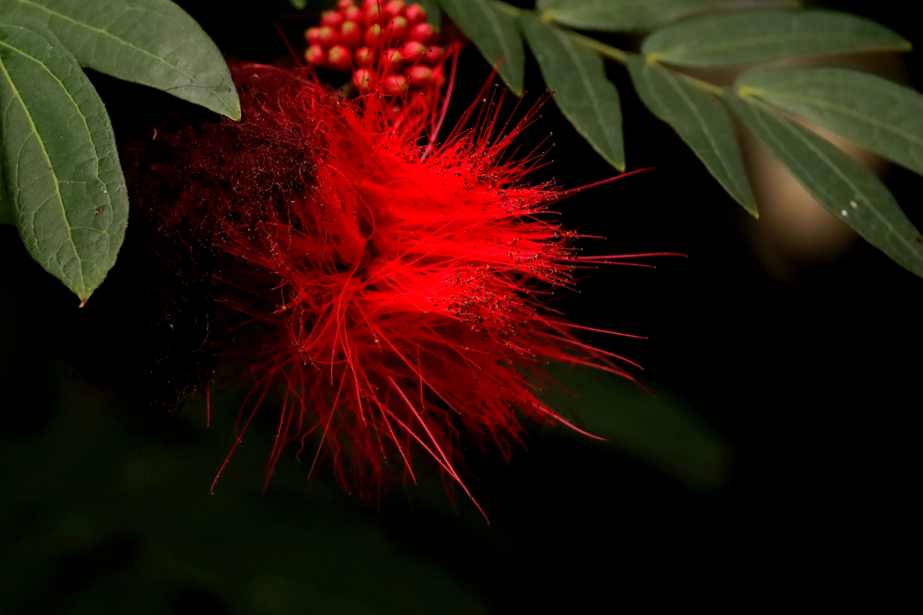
1. Estimate how far the cluster of pink flower bud at [378, 45] lies from the plant stem at [499, 3] in the physical scene. Reply in plain English.
Between the plant stem at [499, 3] and the cluster of pink flower bud at [378, 45], the distance is 0.030m.
2. Determine the distance from the spot at [397, 366] to the spot at [704, 128]. Reply in plain English.
A straight line from the spot at [397, 366] to the spot at [704, 128] would be 0.061m long.
3. If I'm looking through this camera, how far away is the cluster of pink flower bud? Reply in plain English.
The depth of the cluster of pink flower bud is 0.165m.
4. What's the as-the-crow-flies distance from the spot at [239, 198] to the spot at [257, 170]? Reply in plain English.
The distance of the spot at [239, 198] from the spot at [257, 170] is about 0.004m.
5. distance from camera to the plant stem at [499, 3]? Reply in plain English.
From the viewpoint of this photo, the plant stem at [499, 3] is 0.185m away.
6. how far away is the spot at [257, 170] from the camera in this shot
Reply in plain English.
From the lens, the spot at [257, 170] is about 0.143m away.
7. Check whether the distance from the camera to the spot at [397, 366] is below 0.088m.
No
8. how far away is the spot at [704, 128] from the camera in this shot
Reply in plain English.
Relative to the camera, the spot at [704, 128] sits at a depth of 0.169m.
